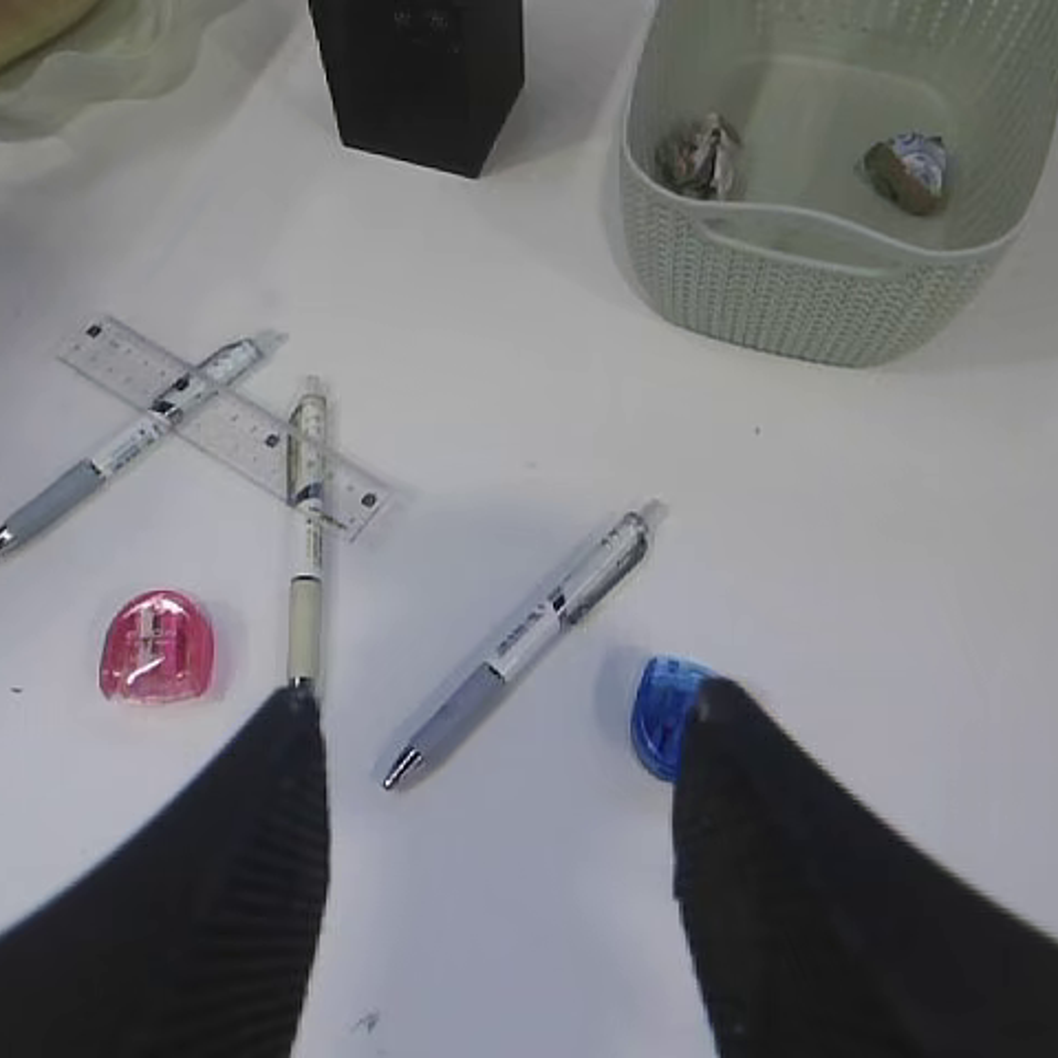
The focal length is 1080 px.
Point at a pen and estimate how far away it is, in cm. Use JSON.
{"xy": [616, 556], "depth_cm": 41.4}
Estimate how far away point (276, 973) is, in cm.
9.5
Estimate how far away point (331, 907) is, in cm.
36.7
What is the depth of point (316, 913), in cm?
11.1
